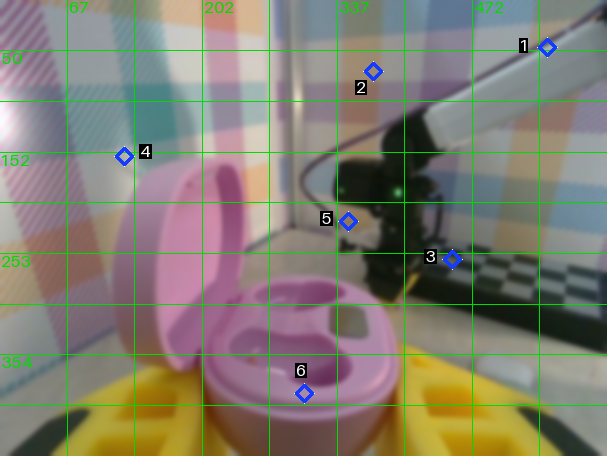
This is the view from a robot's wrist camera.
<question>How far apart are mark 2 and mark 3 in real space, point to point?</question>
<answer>0.421 m</answer>
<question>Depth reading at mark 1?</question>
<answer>0.361 m</answer>
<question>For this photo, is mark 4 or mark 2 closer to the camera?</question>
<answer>mark 4</answer>
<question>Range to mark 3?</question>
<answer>0.654 m</answer>
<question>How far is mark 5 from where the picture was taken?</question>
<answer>0.928 m</answer>
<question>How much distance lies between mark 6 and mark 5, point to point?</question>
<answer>0.871 m</answer>
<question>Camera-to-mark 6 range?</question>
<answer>0.067 m</answer>
